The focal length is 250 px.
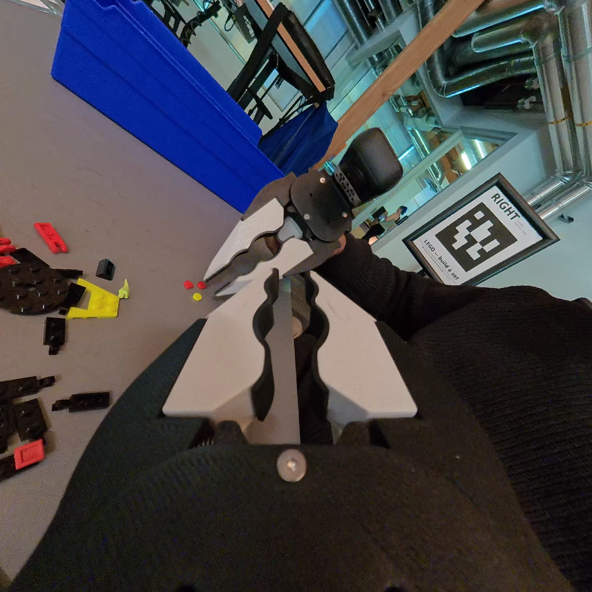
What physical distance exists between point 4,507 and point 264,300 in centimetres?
12.6

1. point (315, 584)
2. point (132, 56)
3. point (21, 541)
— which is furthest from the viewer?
point (132, 56)

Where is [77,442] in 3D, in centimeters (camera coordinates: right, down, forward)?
(-10.6, 7.1, 12.0)

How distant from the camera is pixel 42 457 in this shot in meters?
0.103

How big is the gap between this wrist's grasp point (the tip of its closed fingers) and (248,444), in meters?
0.108

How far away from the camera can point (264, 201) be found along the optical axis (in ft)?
0.775

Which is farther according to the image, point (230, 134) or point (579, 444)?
point (230, 134)

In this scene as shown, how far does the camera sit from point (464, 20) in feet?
6.646

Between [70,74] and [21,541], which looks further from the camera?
[70,74]

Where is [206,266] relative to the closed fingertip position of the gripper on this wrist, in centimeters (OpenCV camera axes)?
(-10.0, -1.8, 12.5)

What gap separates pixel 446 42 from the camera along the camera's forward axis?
296.9 centimetres

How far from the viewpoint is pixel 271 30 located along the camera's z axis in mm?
1188

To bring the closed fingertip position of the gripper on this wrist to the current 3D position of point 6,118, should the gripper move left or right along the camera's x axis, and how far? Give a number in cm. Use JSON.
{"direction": "left", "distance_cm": 22.9}

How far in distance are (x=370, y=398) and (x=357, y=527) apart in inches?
1.15

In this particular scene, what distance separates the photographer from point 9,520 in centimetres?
9.4

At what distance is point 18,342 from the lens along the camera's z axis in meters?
0.125

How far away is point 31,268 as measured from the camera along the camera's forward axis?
141 mm

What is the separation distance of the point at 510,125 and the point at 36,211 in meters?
3.910

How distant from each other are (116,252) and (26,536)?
6.70 inches

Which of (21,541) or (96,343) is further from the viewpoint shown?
(96,343)

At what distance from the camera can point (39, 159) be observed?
198 mm

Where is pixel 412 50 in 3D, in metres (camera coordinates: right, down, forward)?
(0.998, -2.106, 2.130)

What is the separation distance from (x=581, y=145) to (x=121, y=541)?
3.369m

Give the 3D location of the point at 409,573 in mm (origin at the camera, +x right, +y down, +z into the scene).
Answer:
(17, 42, 38)

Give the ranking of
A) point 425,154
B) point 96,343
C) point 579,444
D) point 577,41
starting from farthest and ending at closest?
point 425,154, point 577,41, point 579,444, point 96,343

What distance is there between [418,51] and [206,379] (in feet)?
10.323

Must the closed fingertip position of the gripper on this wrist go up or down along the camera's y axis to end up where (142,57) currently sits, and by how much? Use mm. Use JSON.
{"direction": "up", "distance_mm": 243}
